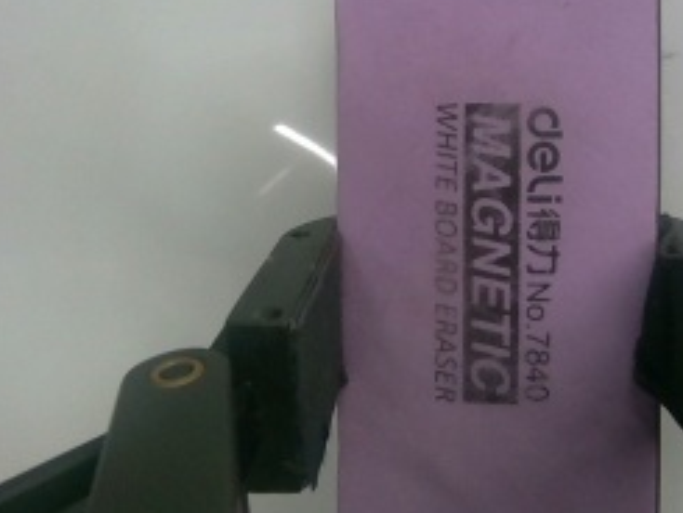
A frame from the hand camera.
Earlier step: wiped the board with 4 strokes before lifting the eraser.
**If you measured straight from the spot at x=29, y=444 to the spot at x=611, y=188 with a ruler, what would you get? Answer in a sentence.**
Between the spot at x=29, y=444 and the spot at x=611, y=188, the distance is 0.158 m.

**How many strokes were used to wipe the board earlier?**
4 strokes

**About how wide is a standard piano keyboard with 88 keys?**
It is about 1.2 metres wide.

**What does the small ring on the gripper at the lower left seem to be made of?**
Brass-coloured metal

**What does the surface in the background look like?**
Plain, pale and slightly shiny

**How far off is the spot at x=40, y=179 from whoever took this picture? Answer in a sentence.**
From the lens, the spot at x=40, y=179 is about 0.174 m away.

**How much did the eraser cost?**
I can't tell its price from the photo.

